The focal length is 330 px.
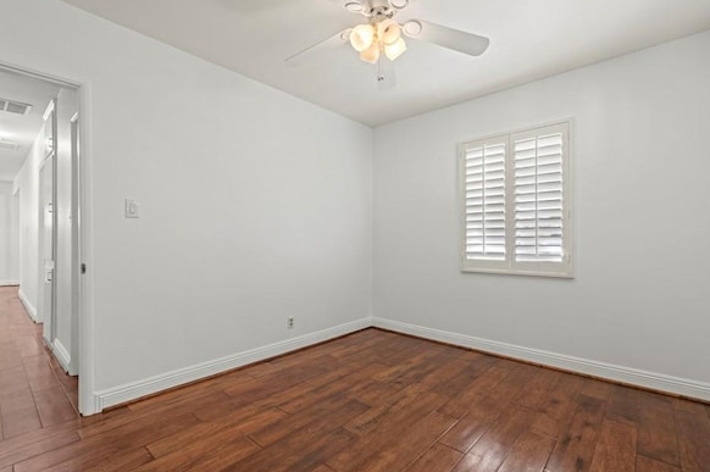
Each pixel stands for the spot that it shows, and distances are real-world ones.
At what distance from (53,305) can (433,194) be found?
4076 mm

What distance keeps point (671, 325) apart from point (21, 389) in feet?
16.0

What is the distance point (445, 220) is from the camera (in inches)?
145

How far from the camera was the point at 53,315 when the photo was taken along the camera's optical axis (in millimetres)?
3303

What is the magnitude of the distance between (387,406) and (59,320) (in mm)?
3166

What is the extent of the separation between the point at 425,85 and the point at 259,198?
189 cm

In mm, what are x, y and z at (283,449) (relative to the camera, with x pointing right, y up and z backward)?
(-385, -1151, -1772)

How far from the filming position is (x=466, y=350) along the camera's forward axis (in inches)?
135

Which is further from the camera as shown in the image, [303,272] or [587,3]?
[303,272]

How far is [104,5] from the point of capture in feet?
6.94

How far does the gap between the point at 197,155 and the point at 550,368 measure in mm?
3515

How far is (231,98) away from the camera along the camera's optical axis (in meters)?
2.94

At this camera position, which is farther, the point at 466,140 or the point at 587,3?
the point at 466,140

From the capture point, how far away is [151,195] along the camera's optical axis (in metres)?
2.46

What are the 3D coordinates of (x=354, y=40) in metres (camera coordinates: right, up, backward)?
(0.00, 1.09, -1.90)

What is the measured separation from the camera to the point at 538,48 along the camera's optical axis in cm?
257

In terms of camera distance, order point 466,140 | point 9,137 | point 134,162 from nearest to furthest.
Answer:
point 134,162
point 466,140
point 9,137

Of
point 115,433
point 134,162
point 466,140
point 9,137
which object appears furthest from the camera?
point 9,137

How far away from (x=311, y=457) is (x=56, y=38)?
2.87 metres

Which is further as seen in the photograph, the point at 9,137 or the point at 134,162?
the point at 9,137

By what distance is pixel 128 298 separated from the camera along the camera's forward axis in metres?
2.33

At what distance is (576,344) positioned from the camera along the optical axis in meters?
2.86

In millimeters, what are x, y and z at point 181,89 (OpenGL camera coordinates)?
(-1354, 1137, -2624)
